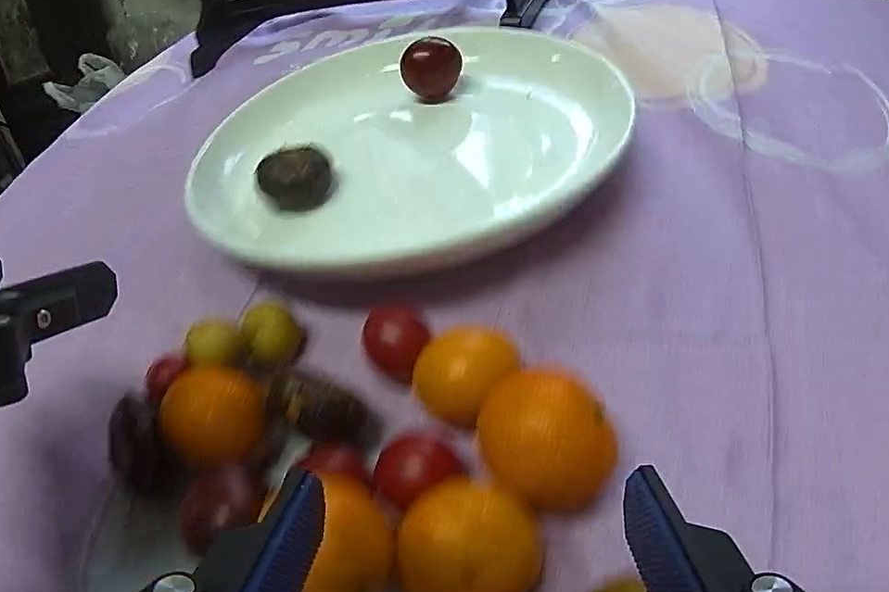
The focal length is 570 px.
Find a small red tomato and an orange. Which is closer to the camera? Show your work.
Small red tomato: at (398, 333), depth ≈ 21.3 cm
Orange: at (470, 550), depth ≈ 14.4 cm
Depths: 14.4 < 21.3
Answer: orange
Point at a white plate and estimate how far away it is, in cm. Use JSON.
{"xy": [434, 186], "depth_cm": 29.7}
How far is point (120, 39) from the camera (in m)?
1.254
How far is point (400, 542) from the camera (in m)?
0.151
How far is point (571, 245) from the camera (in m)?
0.260
